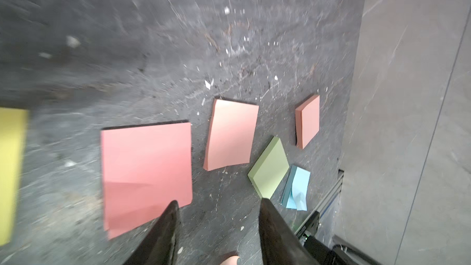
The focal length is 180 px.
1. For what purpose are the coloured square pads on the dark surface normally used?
They are normally used for writing short notes or reminders.
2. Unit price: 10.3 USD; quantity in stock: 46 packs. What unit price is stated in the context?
The stated unit price is 10.3 USD.
3. How far is the pink page located at (146, 169) in front of your fingers, counting only the direction they point?
5.3 centimetres
4. Left/right offset of the pink page located at (146, 169) with respect to the end effector?
6.4 centimetres left
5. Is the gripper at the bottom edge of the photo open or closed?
The gripper is open.
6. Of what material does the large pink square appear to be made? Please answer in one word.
Paper
